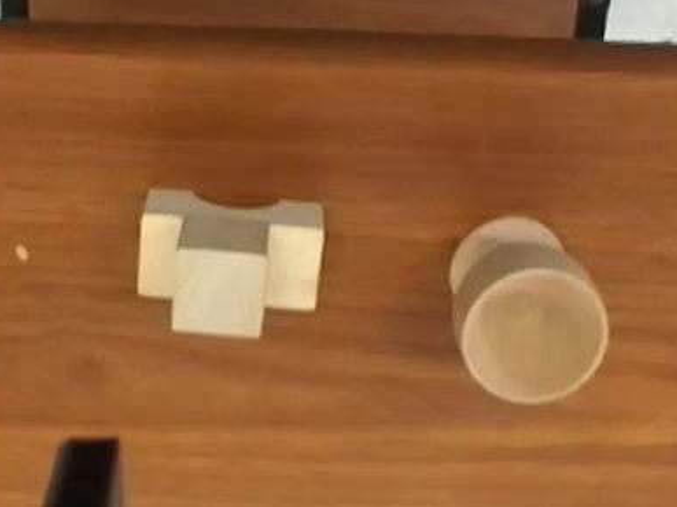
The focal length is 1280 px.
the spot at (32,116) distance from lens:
43.9 centimetres
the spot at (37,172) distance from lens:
44.6 centimetres
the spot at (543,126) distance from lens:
44.0 centimetres
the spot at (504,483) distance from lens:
48.9 centimetres
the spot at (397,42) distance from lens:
44.1 centimetres
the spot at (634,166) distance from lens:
44.4 centimetres
